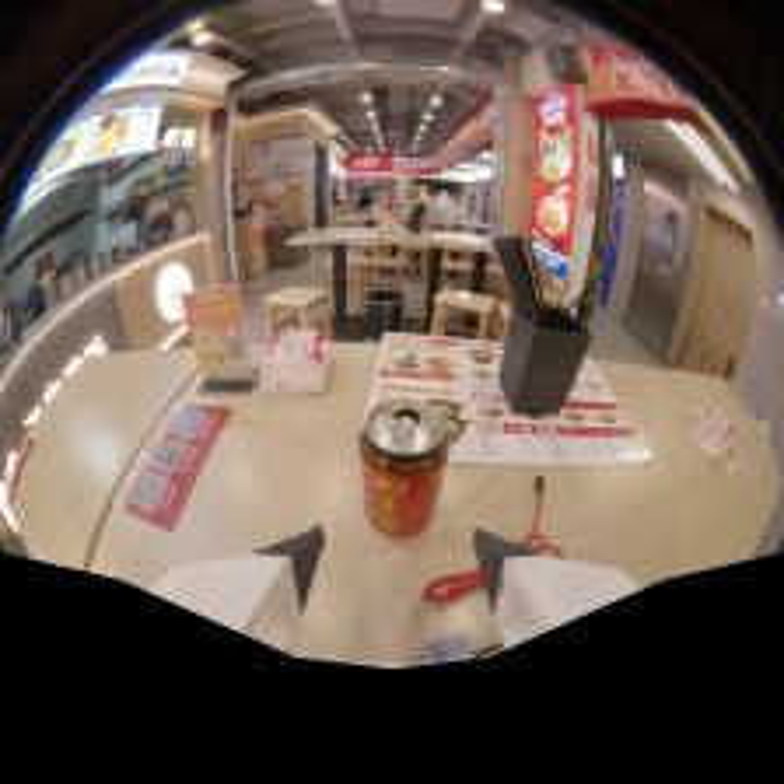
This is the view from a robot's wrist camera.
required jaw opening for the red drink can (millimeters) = 51
